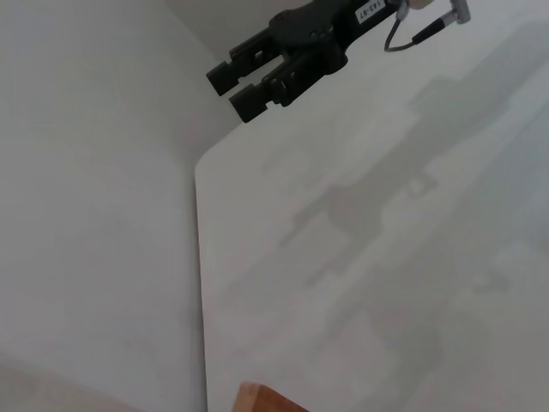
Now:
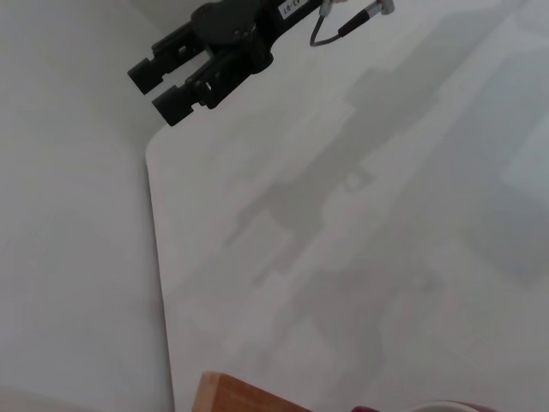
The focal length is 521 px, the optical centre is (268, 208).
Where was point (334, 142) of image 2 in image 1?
[396, 148]
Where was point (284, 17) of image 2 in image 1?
[360, 22]
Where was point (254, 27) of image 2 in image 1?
[331, 29]
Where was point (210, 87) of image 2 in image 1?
[285, 87]
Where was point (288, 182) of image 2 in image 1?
[347, 187]
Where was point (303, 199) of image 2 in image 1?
[362, 204]
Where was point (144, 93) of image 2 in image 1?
[220, 94]
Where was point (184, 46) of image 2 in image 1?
[261, 51]
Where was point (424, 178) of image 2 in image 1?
[490, 187]
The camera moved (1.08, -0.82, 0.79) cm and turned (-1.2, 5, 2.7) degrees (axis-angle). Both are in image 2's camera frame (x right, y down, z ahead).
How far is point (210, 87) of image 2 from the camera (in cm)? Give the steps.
In image 1: (285, 87)
Lens distortion: small
Without the rotation = (285, 87) rotated by (1.2, -5, -2.7) degrees = (233, 76)
Shift in x = 233 - 210 = 23 px
Pixels from centre = 233 - 268 = -35 px
Depth = (focal length · move right - pixels from centre · move ahead) / shift = (521 · 1.08 - (-35) · 0.79) / 23 = (562.68 - (-27.65)) / 23 = 590.33 / 23 = 25.7 cm
